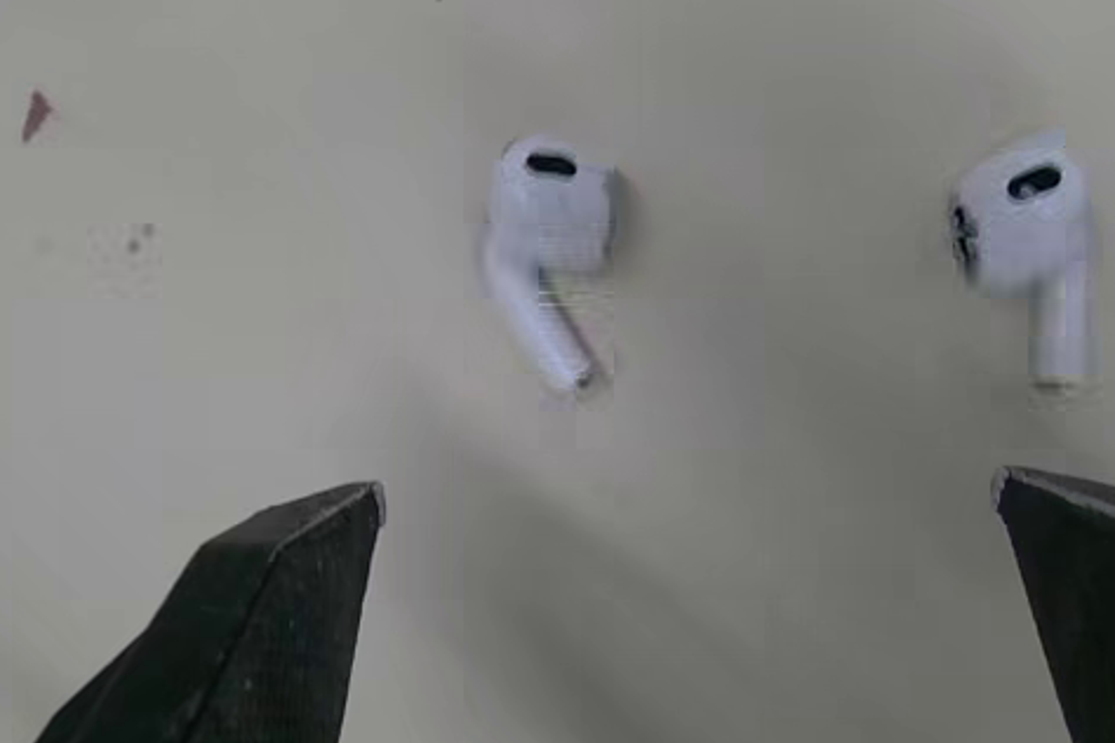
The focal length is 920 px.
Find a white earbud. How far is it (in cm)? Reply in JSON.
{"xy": [1024, 229], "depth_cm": 12.8}
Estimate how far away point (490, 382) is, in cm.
14.1
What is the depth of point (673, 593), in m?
0.139
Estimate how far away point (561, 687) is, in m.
0.138
